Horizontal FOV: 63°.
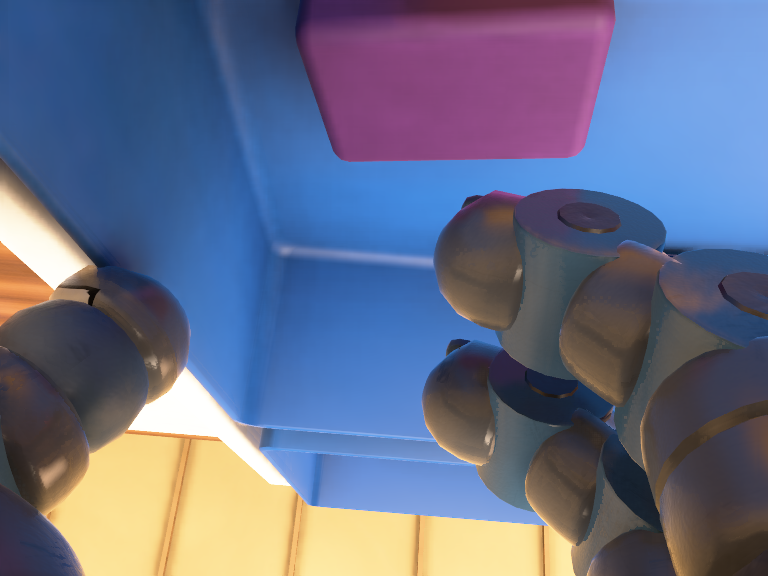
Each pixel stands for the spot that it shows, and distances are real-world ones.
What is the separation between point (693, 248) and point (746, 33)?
3.92 inches

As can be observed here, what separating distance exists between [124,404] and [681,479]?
7.4cm

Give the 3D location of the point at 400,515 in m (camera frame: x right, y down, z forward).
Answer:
(0.028, 0.392, 1.087)

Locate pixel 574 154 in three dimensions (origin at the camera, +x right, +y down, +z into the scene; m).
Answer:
(0.041, -0.029, 0.135)

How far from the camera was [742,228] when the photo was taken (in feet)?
0.677

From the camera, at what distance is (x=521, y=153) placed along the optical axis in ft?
0.444

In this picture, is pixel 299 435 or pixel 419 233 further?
pixel 299 435

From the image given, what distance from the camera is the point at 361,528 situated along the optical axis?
107.7 cm

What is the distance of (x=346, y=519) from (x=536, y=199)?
1072 millimetres

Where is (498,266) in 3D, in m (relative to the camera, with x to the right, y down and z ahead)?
(0.016, -0.003, 0.089)

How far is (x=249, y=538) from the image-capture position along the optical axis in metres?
1.065

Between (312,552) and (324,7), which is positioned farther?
(312,552)

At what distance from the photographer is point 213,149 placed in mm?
156

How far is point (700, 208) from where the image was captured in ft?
0.649

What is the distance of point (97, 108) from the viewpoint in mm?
95

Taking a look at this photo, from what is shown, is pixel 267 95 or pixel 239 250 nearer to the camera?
pixel 267 95

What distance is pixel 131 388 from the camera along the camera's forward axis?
0.306 feet

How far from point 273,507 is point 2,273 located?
0.809 meters

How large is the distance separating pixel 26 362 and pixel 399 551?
107.5 centimetres

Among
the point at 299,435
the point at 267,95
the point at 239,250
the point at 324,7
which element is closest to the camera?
the point at 324,7

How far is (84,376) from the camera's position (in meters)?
0.087

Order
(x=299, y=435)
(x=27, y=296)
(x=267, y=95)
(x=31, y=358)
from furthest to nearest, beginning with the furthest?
(x=27, y=296), (x=299, y=435), (x=267, y=95), (x=31, y=358)

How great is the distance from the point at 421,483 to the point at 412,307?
1.017ft
